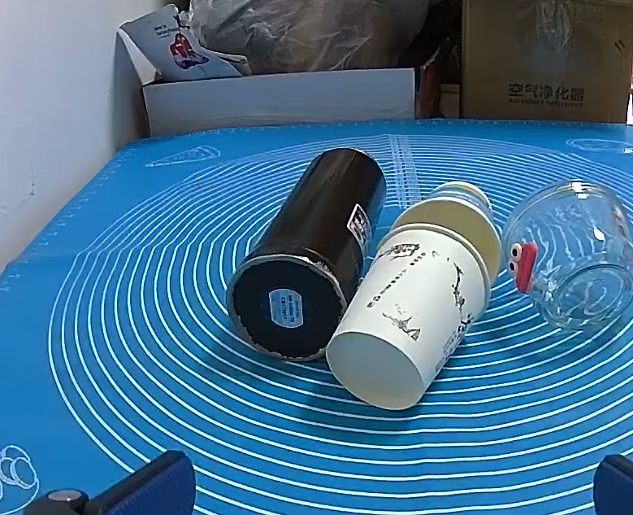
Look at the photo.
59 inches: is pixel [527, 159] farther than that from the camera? No.
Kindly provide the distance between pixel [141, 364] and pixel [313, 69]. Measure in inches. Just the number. 20.9
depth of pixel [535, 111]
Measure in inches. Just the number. 31.1
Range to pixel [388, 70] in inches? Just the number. 28.9
